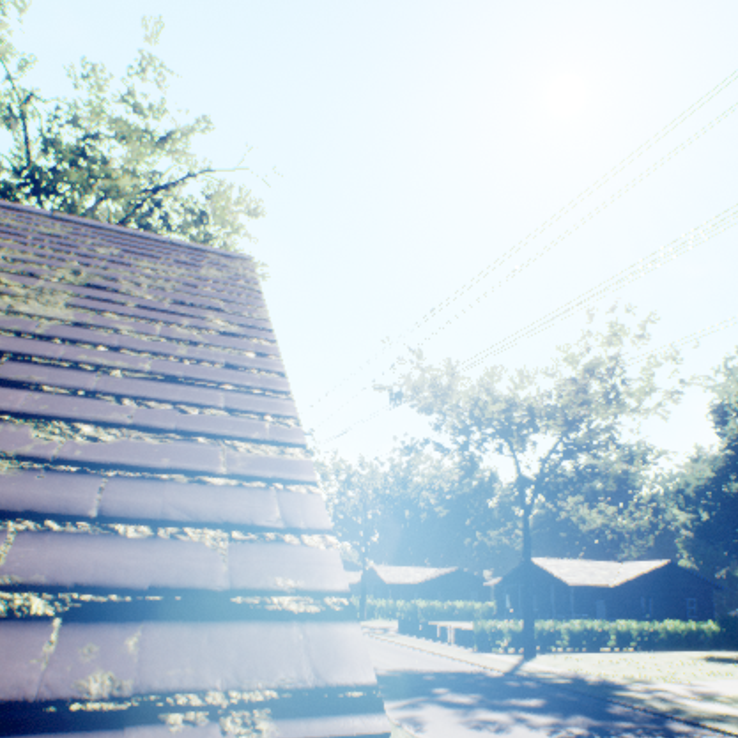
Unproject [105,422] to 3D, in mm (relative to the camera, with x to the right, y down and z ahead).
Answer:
(-1121, 247, 2464)

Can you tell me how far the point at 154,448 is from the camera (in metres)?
2.34

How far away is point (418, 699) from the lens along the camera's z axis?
727 inches

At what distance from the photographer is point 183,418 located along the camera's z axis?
2675 mm

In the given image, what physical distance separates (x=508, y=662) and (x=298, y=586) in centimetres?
3103

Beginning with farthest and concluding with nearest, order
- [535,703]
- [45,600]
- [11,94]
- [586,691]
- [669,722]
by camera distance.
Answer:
1. [11,94]
2. [586,691]
3. [535,703]
4. [669,722]
5. [45,600]

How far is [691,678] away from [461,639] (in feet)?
50.0

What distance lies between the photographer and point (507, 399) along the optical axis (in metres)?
38.0

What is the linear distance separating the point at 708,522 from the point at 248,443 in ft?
195

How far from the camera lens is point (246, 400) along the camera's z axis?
3.06 meters

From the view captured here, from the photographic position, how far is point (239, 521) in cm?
198

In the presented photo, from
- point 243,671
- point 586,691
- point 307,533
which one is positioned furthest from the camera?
point 586,691

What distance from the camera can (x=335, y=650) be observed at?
1.48 metres

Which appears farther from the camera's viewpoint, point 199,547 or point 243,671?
point 199,547

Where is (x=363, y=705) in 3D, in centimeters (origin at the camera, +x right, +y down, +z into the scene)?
(-1, 85, 133)

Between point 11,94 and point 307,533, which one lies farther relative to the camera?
point 11,94

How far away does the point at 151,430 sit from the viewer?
248 cm

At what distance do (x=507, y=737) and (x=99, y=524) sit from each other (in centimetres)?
1592

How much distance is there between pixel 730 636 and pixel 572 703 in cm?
3060

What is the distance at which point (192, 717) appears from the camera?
120 cm

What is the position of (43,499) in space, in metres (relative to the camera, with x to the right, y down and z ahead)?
(-1.06, 0.44, 1.85)

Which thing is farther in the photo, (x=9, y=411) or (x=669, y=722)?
(x=669, y=722)

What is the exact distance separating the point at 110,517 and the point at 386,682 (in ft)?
77.7
